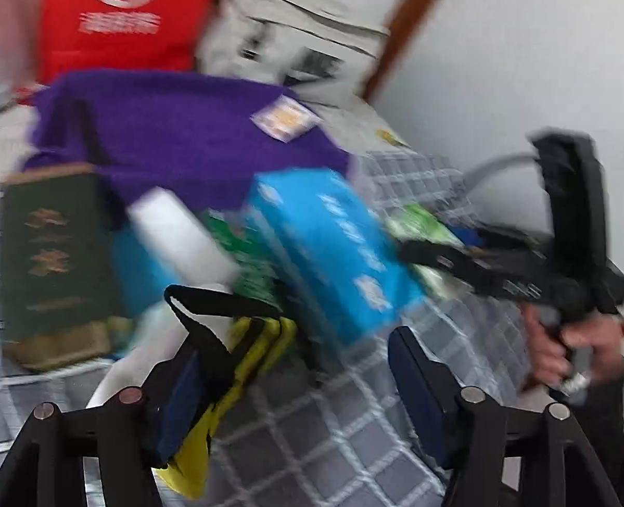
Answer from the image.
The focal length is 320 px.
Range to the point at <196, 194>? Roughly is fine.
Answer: Depth: 27 cm.
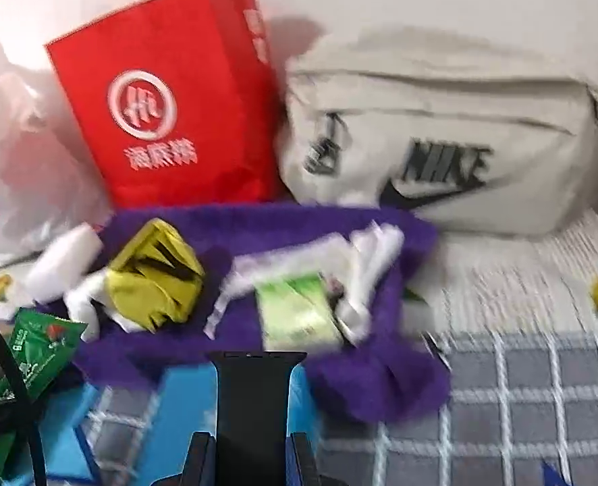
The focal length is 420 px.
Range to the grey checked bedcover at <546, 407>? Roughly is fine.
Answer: Depth: 23 cm.
